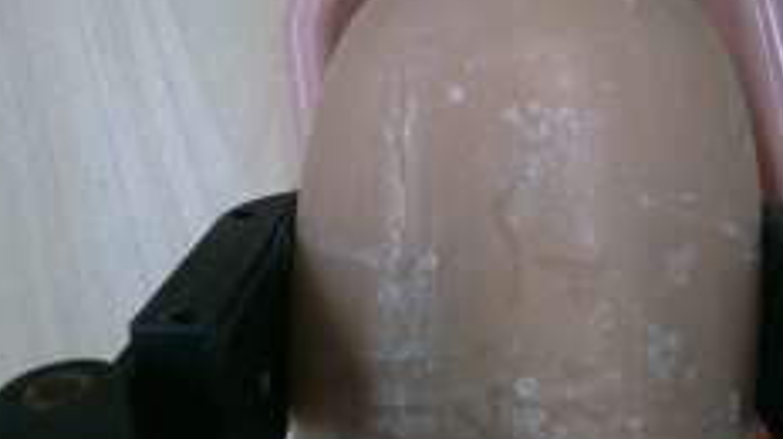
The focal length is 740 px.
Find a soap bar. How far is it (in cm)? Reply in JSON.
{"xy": [528, 265], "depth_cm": 6.9}
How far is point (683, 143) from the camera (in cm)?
7.3
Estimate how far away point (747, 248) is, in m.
0.079
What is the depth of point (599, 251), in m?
0.069
